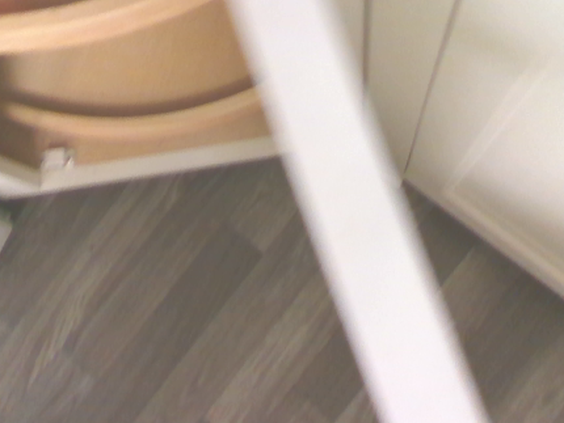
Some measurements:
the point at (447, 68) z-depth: 50 cm
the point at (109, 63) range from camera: 90 cm
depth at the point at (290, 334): 98 cm
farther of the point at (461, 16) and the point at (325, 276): The point at (325, 276)
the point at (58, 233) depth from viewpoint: 102 cm
